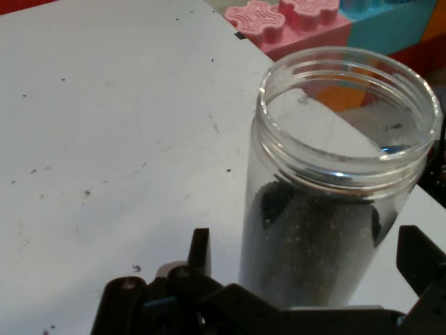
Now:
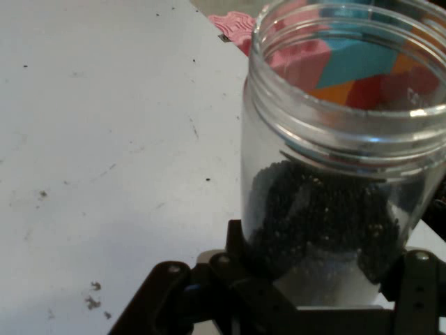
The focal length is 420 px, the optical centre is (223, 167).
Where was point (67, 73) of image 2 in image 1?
[99, 83]
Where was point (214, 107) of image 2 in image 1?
[232, 103]
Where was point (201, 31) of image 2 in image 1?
[218, 30]
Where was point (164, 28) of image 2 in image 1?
[184, 32]
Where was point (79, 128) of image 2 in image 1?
[113, 132]
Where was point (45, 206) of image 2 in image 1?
[90, 203]
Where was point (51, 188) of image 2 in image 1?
[93, 187]
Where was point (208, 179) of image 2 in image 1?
[228, 170]
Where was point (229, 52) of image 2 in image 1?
[245, 49]
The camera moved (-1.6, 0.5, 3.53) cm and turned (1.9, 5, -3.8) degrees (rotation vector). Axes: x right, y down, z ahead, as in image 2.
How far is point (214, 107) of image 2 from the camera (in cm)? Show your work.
Match in image 1: (232, 103)
Lens distortion: small
With the camera's turn undone = (232, 103) rotated by (-1.9, -5, 3.8) degrees = (199, 117)
Disparity in x = 199 - 214 = -15 px
Pixels from centre = 199 - 223 = -24 px
Depth = (focal length × move right - pixels from centre × move ahead) / disparity = (420 × (-1.6) - (-24) × 3.53) / (-15) = (-672 - (-84.72)) / (-15) = -587.28 / (-15) = 39.2 cm
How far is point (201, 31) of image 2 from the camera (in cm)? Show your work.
Match in image 1: (218, 30)
Lens distortion: small
With the camera's turn undone = (218, 30) rotated by (-1.9, -5, 3.8) degrees = (190, 44)
Disparity in y = 44 - 31 = 13 px
Pixels from centre = 44 - 167 = -123 px
Depth = (focal length × move down - pixels from centre × move ahead) / disparity = (420 × 0.5 - (-123) × 3.53) / 13 = (210 - (-434.19)) / 13 = 644.19 / 13 = 49.6 cm
